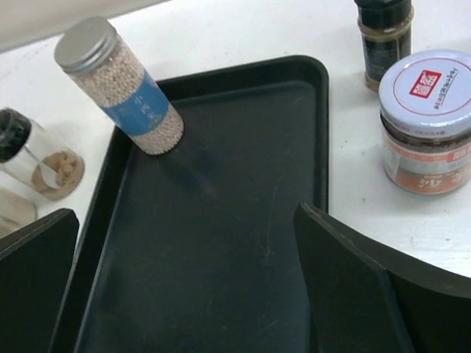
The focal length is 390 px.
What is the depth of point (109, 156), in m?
0.436
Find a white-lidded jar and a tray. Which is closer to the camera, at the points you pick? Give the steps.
White-lidded jar: pixel (436, 92), depth ~ 23.3 cm
Tray: pixel (186, 305), depth ~ 33.4 cm
Comparison: 23.3 < 33.4
Answer: white-lidded jar
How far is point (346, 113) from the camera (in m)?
0.362
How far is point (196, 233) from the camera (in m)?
0.365
